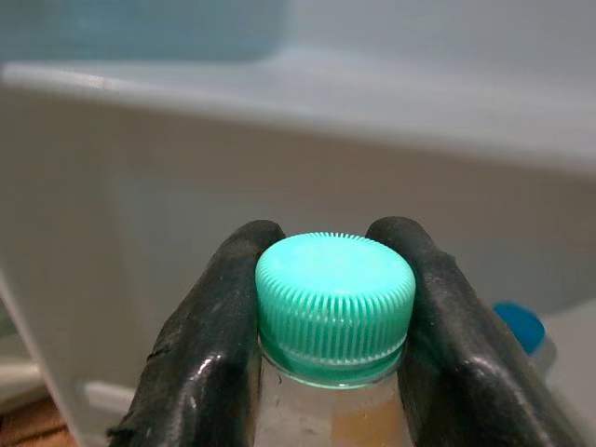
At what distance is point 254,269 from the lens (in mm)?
72

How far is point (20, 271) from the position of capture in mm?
199

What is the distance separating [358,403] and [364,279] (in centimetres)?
2.4

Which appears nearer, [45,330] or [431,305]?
[431,305]

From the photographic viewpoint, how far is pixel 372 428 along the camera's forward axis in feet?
0.233

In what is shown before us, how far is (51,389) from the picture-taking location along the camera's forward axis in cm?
25.3

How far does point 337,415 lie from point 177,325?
0.114ft

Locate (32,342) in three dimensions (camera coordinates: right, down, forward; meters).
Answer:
(-0.158, 0.074, 0.224)

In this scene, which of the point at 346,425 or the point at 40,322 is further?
the point at 40,322

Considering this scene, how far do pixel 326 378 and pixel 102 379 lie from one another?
0.841 ft

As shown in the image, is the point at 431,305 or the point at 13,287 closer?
the point at 431,305

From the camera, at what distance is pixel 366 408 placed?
7.0cm

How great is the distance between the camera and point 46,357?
0.235m

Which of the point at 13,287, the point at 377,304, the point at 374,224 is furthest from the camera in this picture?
the point at 13,287

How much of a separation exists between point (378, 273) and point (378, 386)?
21 mm

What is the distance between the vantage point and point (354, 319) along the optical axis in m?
0.060

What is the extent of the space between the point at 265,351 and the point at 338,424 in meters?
0.020

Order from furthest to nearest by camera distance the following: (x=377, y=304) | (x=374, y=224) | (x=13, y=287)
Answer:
(x=13, y=287)
(x=374, y=224)
(x=377, y=304)

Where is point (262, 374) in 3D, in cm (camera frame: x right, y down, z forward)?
(-0.6, 2.9, 6.9)

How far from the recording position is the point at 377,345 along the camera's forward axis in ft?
0.206

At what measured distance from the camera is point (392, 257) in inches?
2.81

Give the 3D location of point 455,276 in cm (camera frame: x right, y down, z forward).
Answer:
(3.0, 1.0, 6.7)
